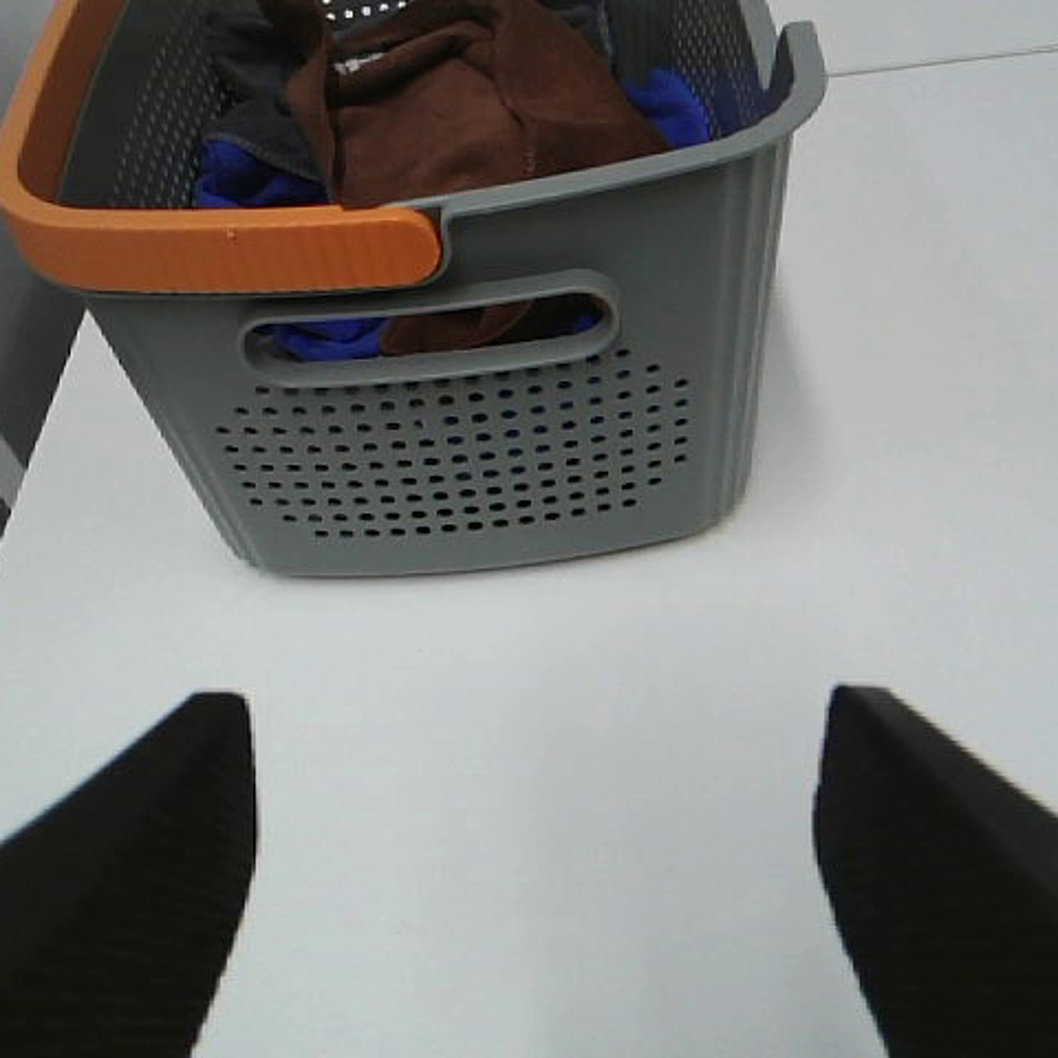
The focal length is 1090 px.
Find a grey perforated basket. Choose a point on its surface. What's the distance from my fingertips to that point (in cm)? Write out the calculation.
Where the fingertips would meet: pixel (533, 766), depth ≈ 12.1 cm
Grey perforated basket: pixel (605, 439), depth ≈ 39.9 cm
Forward = object depth - fingertip depth = 39.9 - 12.1 = 27.8 cm
Right of the fingertips ≈ 2.6 cm
Down from the fingertips ≈ -4.7 cm
Total distance = √(forward² + right² + down²) = √(27.8² + 2.6² + (-4.7)²) = 28.3 cm
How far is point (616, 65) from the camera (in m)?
0.61
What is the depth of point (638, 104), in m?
0.58
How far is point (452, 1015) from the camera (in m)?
0.35
